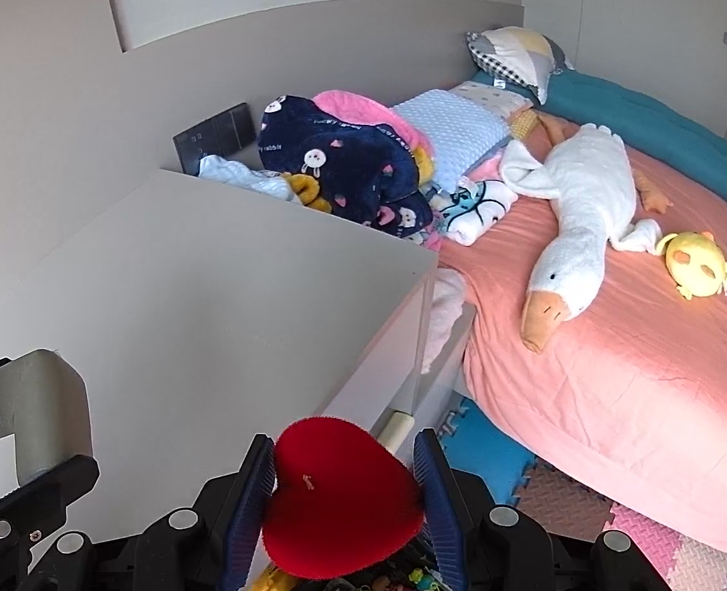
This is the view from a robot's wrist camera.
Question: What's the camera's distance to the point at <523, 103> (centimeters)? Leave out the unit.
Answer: 132.3

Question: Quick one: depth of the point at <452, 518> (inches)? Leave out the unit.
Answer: 2.9

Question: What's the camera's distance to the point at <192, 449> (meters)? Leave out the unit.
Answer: 0.246

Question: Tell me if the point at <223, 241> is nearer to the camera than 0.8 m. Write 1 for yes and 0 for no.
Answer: 1

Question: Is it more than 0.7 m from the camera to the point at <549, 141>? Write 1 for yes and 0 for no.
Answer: 1

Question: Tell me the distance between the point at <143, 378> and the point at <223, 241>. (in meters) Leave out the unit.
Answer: 0.181

